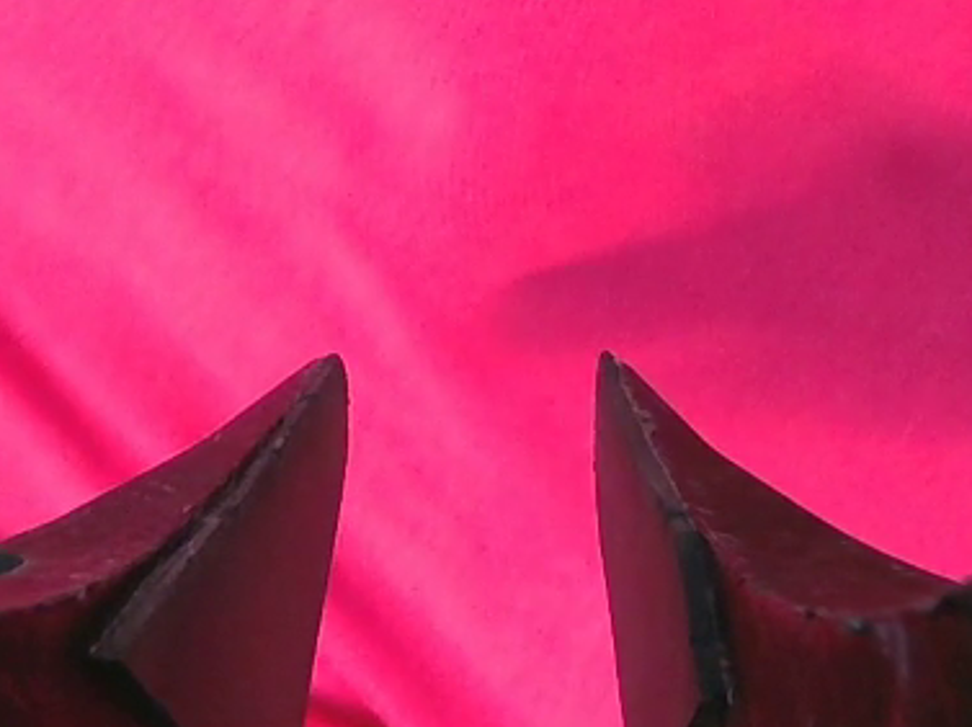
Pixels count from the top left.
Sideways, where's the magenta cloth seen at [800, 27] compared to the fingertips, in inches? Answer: Right 2 inches
